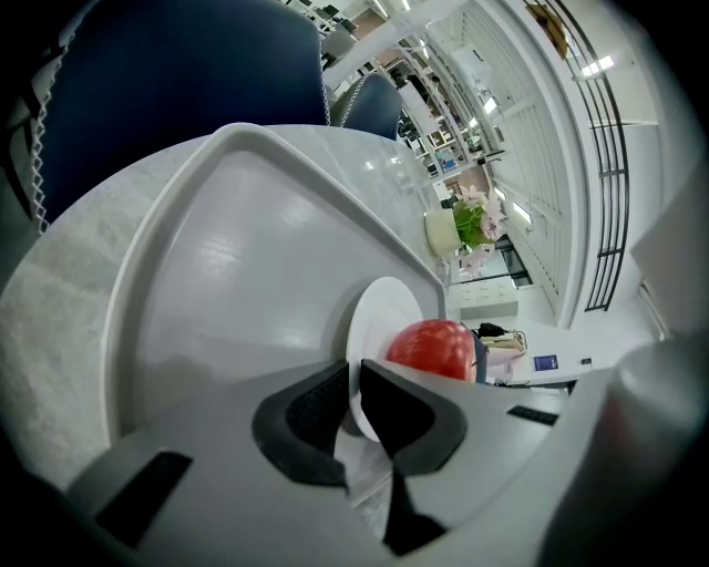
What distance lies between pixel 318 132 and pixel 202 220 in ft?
0.603

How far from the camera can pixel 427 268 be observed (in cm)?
25.7

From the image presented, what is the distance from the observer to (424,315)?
25.4 cm

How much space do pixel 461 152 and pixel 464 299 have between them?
3.059m

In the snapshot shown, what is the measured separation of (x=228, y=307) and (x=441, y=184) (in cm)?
558.5

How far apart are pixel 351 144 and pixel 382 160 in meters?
0.106

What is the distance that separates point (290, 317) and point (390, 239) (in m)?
0.139

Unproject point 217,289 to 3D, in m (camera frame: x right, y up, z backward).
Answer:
(-0.067, -0.005, -0.069)

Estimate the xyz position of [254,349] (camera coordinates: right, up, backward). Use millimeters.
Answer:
(-53, -37, -77)

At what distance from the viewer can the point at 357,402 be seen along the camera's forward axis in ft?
0.332

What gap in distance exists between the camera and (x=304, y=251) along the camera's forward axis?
0.112 metres

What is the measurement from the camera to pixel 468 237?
0.355 meters

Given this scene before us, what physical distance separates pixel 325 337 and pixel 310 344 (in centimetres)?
1.3

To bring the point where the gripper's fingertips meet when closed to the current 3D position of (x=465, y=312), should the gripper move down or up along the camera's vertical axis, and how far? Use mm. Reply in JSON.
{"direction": "down", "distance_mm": 698}

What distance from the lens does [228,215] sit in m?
0.077

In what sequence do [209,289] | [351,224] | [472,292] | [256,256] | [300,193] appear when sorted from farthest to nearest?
[472,292] → [351,224] → [300,193] → [256,256] → [209,289]

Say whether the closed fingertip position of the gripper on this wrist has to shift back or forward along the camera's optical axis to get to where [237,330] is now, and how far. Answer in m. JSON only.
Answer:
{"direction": "back", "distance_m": 0.037}

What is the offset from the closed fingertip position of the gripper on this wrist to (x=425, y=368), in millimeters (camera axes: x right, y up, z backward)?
(47, -14, -3)

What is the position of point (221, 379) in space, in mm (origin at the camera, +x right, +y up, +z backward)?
(-64, -48, -61)

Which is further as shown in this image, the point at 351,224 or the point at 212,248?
the point at 351,224

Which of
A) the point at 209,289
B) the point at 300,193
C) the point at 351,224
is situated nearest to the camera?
the point at 209,289

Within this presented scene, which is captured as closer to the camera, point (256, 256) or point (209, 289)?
point (209, 289)

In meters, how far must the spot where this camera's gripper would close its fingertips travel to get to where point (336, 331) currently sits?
0.028

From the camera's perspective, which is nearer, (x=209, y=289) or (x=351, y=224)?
(x=209, y=289)

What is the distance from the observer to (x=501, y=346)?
2167 millimetres

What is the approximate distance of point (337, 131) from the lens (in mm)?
195

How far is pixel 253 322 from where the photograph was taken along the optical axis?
0.263 ft
